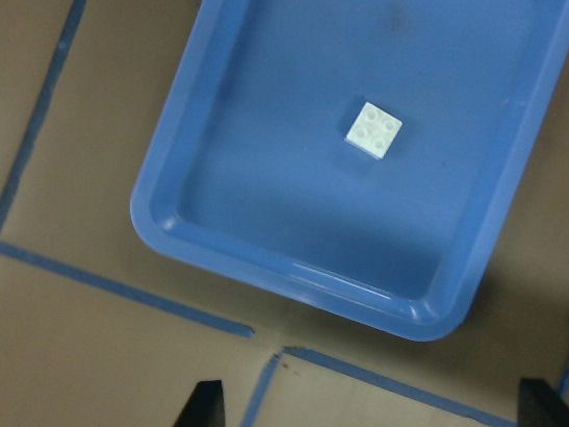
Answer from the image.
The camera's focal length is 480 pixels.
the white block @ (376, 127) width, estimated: 3.4cm
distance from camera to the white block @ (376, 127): 38.4cm
